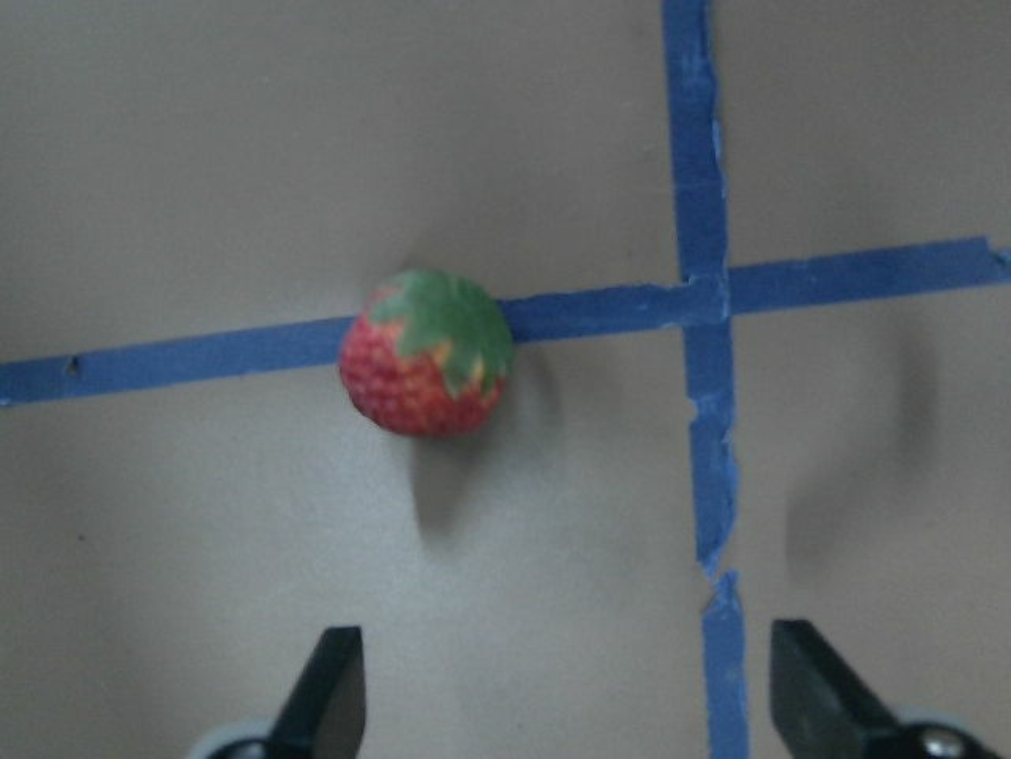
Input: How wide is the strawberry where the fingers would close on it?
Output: 3.2 cm
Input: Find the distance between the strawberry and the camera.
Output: 13.8 cm
